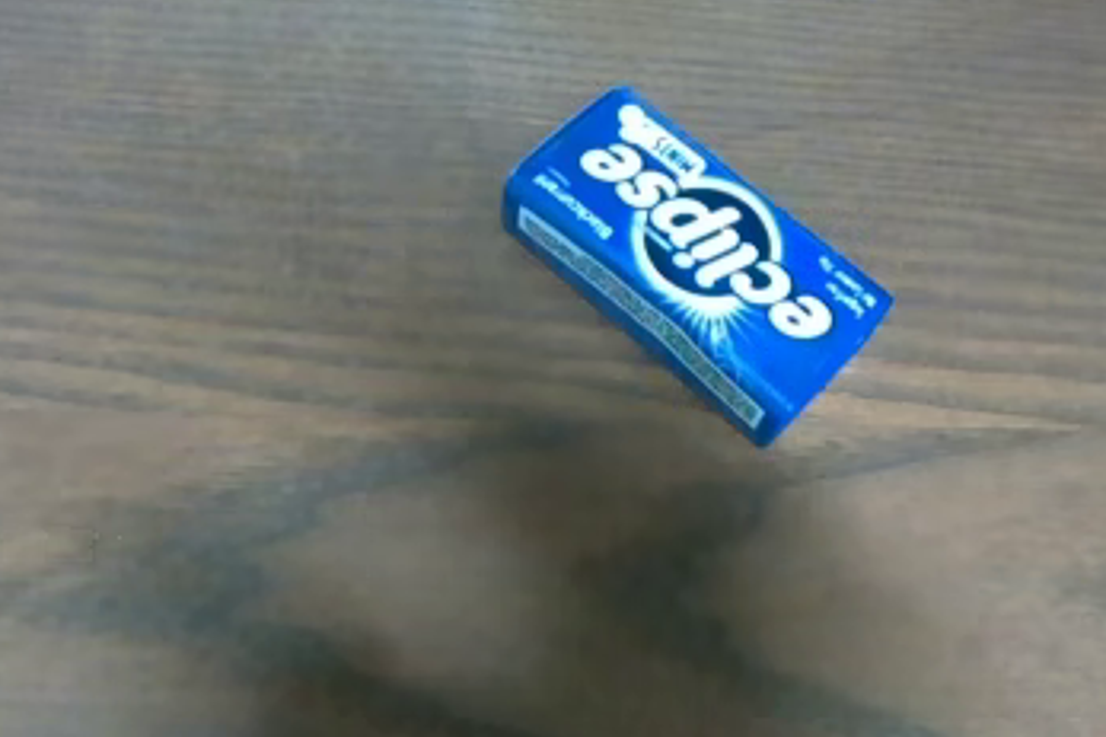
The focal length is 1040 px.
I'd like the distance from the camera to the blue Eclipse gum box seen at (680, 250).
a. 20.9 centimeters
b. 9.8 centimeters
a.
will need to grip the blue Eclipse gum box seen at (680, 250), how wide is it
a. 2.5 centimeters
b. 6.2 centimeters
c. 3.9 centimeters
c.
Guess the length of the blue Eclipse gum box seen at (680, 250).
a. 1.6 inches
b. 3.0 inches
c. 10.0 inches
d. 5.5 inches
b.
